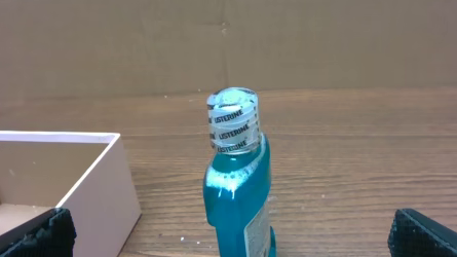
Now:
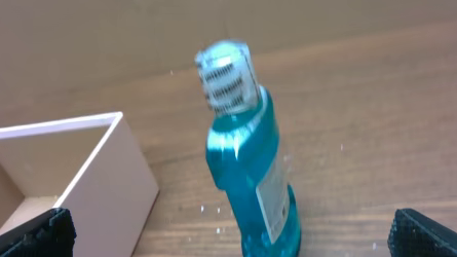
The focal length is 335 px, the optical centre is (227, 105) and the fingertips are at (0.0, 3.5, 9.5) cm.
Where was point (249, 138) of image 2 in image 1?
[245, 180]
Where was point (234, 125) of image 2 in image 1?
[234, 166]
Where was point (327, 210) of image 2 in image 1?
[303, 256]
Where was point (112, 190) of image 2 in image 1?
[99, 209]
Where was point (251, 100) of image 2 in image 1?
[252, 145]
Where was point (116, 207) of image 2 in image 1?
[100, 226]
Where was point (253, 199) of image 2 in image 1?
[239, 238]
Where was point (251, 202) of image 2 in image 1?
[237, 240]
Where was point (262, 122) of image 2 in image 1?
[259, 167]
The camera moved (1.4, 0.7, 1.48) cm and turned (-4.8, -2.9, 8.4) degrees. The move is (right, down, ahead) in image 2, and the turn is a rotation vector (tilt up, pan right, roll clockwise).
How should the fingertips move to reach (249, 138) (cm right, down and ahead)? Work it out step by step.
In image 1: (245, 180)
Lens distortion: small
With the camera's turn undone = (245, 180) rotated by (4.8, 2.9, -8.4) degrees = (270, 147)
Disparity in x = 270 − 249 = 21 px
Pixels from centre = 270 − 227 = 43 px
Depth = (focal length × move right − pixels from centre × move ahead) / disparity = (335 × 1.4 − 43 × 1.48) / 21 = (469 − 63.64) / 21 = 405.36 / 21 = 19.3 cm
Right of the camera = (x − centre x) × depth / focal length = (249 − 227) × 19.3 / 335 = 1.3 cm
Down from the camera = (y − centre y) × depth / focal length = (138 − 105) × 19.3 / 335 = 1.9 cm
Offset = (right, down, depth) − fingertips = (1.3, 1.9, 19.3) − (0.0, 3.5, 9.5) = (1.3, -1.6, 9.8) cm
Between the fingers? no
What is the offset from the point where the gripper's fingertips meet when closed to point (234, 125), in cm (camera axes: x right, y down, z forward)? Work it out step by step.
In image 1: (234, 166)
Lens distortion: small
With the camera's turn undone = (234, 166) rotated by (4.8, 2.9, -8.4) degrees = (257, 135)
Disparity in x = 257 − 234 = 23 px
Pixels from centre = 257 − 227 = 30 px
Depth = (focal length × move right − pixels from centre × move ahead) / disparity = (335 × 1.4 − 30 × 1.48) / 23 = (469 − 44.4) / 23 = 424.6 / 23 = 18.5 cm
Right of the camera = (x − centre x) × depth / focal length = (234 − 227) × 18.5 / 335 = 0.4 cm
Down from the camera = (y − centre y) × depth / focal length = (125 − 105) × 18.5 / 335 = 1.1 cm
Offset = (right, down, depth) − fingertips = (0.4, 1.1, 18.5) − (0.0, 3.5, 9.5) = (0.4, -2.4, 9.0) cm
Between the fingers? no
